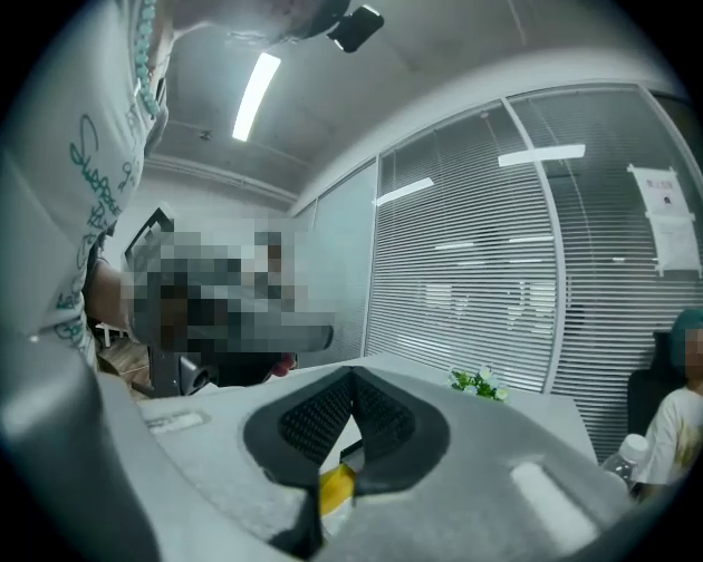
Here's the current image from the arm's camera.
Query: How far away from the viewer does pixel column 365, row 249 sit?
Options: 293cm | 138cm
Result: 138cm
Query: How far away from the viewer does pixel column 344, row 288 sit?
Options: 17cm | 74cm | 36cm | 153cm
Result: 153cm
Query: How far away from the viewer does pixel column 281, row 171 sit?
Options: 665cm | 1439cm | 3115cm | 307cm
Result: 307cm
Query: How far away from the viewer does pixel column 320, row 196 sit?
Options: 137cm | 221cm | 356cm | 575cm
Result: 221cm
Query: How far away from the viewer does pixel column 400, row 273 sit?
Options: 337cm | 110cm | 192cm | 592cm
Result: 110cm
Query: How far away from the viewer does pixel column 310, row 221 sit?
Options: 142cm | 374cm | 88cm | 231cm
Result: 231cm
